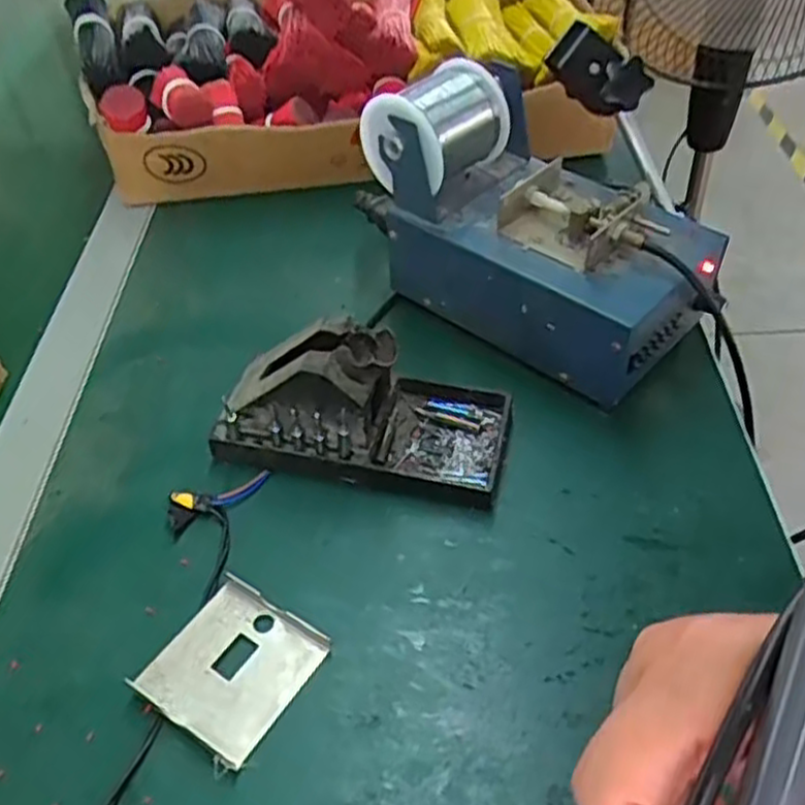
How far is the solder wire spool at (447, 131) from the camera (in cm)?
49.5
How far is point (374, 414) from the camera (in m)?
0.40
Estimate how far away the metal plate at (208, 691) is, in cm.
36.2
